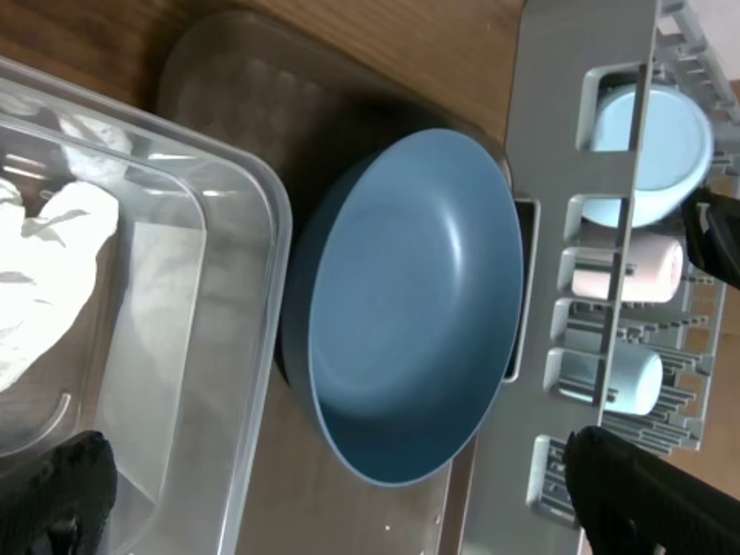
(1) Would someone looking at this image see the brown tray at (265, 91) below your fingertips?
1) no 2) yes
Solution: 1) no
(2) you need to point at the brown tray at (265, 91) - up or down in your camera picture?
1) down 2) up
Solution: 2) up
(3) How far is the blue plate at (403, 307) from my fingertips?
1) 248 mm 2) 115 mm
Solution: 1) 248 mm
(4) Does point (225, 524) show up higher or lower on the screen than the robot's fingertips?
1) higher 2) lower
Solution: 2) lower
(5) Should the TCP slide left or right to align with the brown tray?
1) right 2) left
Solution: 2) left
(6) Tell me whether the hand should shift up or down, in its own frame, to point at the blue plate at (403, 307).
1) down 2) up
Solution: 1) down
